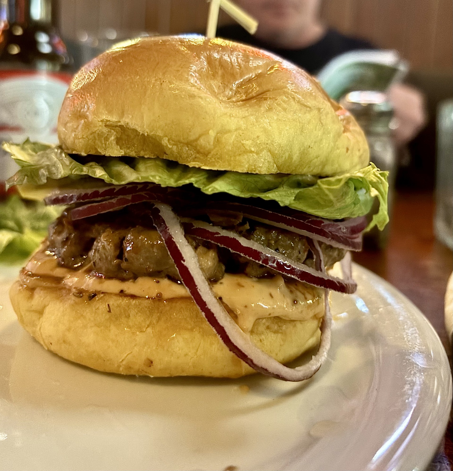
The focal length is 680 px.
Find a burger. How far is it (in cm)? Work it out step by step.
Position in the image: (193, 212)
Opposite edges: (37, 339), (331, 101)
Size in pixels = √((331 - 37)² + (339 - 101)²) = 378 px
Actual size ≈ 13.4 cm
Depth = focal length × actual size / size in pixels = 680 × 13.4 / 378 = 24.1 cm
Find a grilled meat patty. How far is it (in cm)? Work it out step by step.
Position in the image: (151, 255)
Opposite edges: (47, 240), (344, 252)
Size in pixels = √((344 - 47)² + (252 - 240)²) = 297 px
Actual size ≈ 10.8 cm
Depth = focal length × actual size / size in pixels = 680 × 10.8 / 297 = 24.7 cm
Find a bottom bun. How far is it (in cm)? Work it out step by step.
Position in the image: (146, 333)
Opposite edges: (17, 314), (316, 345)
Size in pixels = √((316 - 17)² + (345 - 314)²) = 301 px
Actual size ≈ 10.6 cm
Depth = focal length × actual size / size in pixels = 680 × 10.6 / 301 = 23.9 cm
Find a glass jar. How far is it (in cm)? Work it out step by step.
Position in the image: (378, 145)
Opposite edges: (371, 90), (384, 247)
Size in pixels = √((384 - 371)² + (247 - 90)²) = 158 px
Actual size ≈ 10.0 cm
Depth = focal length × actual size / size in pixels = 680 × 10.0 / 158 = 43.0 cm
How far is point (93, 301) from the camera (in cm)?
24.3
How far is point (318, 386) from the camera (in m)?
0.239
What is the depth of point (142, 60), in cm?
23.9
